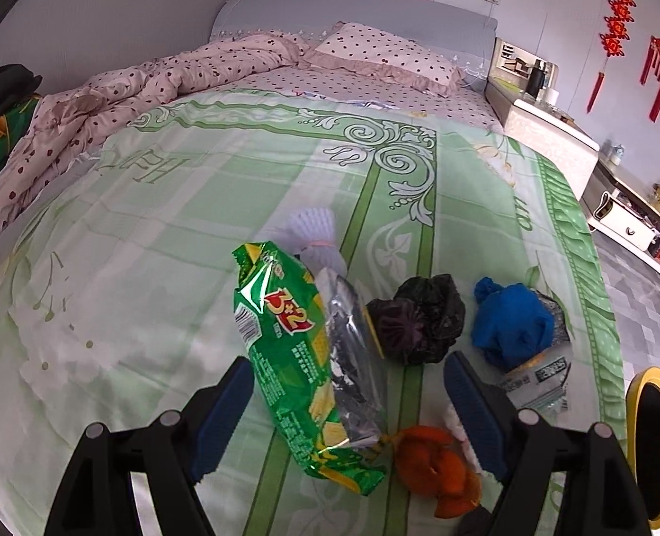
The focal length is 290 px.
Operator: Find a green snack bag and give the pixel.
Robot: (291, 353)
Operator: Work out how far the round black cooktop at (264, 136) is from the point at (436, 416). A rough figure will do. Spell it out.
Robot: not found
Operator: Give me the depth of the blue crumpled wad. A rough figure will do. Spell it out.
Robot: eight inches
